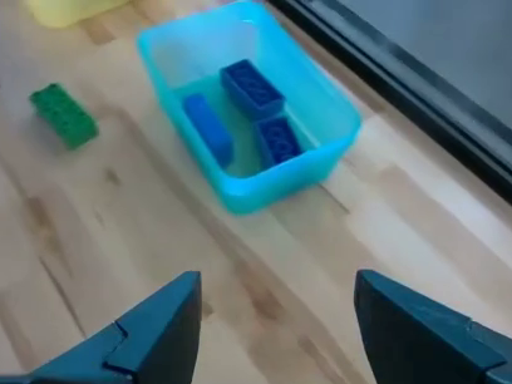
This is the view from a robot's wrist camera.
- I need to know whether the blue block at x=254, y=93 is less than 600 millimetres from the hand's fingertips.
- yes
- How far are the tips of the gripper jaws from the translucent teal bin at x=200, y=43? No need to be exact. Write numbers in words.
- three hundred forty-six millimetres
